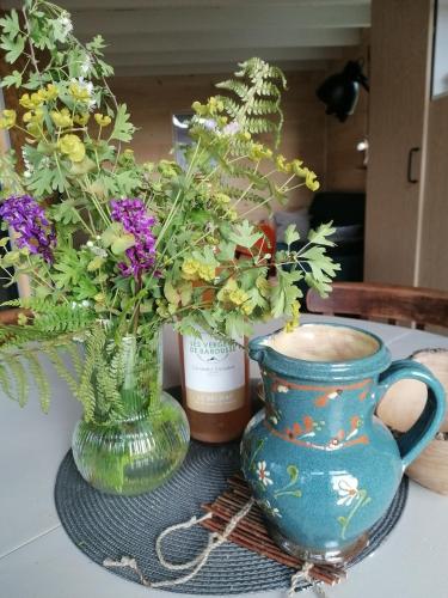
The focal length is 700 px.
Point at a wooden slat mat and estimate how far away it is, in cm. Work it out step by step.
Position in the image: (258, 531)
Opposite edges: (215, 500), (333, 584)
Span in the image = √((333 − 215)² + (584 − 500)²) = 145 px
Actual span ≈ 14.7 cm
Distance = focal length × actual span / span in the image = 700 × 14.7 / 145 = 71.0 cm
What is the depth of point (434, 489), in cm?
75.3
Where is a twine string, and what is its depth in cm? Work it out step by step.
Position in the image: (186, 565)
Opposite edges: (104, 566), (253, 504)
Span in the image = √((253 − 104)² + (566 − 504)²) = 161 px
Actual span ≈ 15.7 cm
Distance = focal length × actual span / span in the image = 700 × 15.7 / 161 = 68.3 cm
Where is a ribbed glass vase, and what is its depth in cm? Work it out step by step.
Position in the image: (133, 426)
Opposite edges: (121, 494), (158, 331)
Span in the image = √((158 − 121)² + (494 − 331)²) = 167 px
Actual span ≈ 17.6 cm
Distance = focal length × actual span / span in the image = 700 × 17.6 / 167 = 73.8 cm
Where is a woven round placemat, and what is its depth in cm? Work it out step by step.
Position in the image: (170, 508)
Opposite edges: (57, 511), (375, 547)
Span in the image = √((375 − 57)² + (547 − 511)²) = 320 px
Actual span ≈ 33.2 cm
Distance = focal length × actual span / span in the image = 700 × 33.2 / 320 = 72.6 cm
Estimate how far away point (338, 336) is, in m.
0.725
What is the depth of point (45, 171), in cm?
64.7
